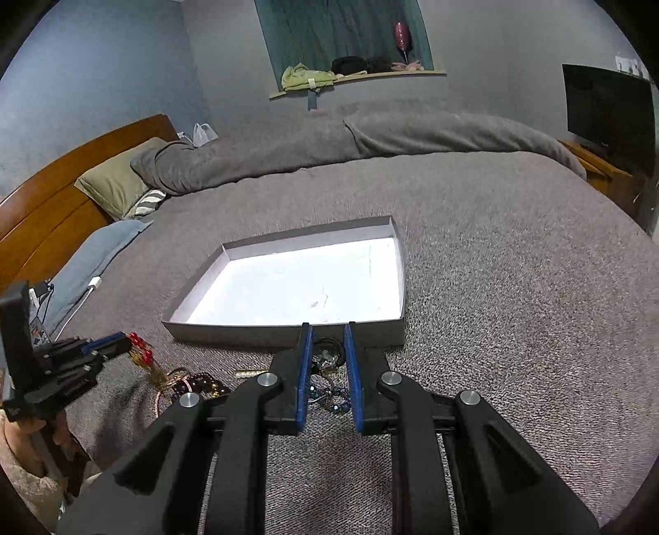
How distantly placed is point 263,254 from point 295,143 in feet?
1.84

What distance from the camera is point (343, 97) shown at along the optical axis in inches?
73.97

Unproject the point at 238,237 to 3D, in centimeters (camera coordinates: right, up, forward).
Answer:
(-18.2, 6.7, 49.9)

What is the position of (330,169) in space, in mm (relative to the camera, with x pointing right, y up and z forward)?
(13, 297, 710)

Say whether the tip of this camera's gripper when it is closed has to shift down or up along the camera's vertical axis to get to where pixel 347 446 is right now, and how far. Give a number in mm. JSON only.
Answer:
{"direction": "down", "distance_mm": 98}

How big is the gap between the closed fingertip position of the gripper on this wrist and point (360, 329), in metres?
0.08

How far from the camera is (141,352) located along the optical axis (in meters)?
0.21

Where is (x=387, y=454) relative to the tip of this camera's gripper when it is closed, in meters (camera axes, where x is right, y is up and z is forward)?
(0.045, -0.102, 0.019)

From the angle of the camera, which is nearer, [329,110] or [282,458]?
[282,458]

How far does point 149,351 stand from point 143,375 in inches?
2.58

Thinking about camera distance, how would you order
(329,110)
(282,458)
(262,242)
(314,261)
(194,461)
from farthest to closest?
(329,110), (262,242), (314,261), (282,458), (194,461)

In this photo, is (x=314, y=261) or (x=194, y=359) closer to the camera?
(x=194, y=359)

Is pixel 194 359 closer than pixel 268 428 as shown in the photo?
No

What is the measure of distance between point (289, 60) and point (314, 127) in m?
1.83

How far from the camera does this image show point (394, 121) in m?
0.69

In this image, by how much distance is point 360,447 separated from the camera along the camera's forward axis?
0.513 ft

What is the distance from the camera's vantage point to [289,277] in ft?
1.13

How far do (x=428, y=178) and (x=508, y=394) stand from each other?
477mm

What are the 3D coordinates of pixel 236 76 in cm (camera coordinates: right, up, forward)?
(-86.5, 185.0, 178.5)

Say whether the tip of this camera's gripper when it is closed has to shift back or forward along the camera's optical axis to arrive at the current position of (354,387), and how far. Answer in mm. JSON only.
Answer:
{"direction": "back", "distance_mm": 54}

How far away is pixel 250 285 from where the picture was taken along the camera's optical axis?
0.35 meters

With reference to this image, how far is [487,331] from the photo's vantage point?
194 millimetres

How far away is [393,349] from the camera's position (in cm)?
21.5

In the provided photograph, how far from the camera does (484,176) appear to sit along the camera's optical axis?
462mm

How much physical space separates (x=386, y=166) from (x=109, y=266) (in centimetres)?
92.2

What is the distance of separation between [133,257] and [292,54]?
246.9 cm

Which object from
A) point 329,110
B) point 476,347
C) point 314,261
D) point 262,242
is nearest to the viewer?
point 476,347
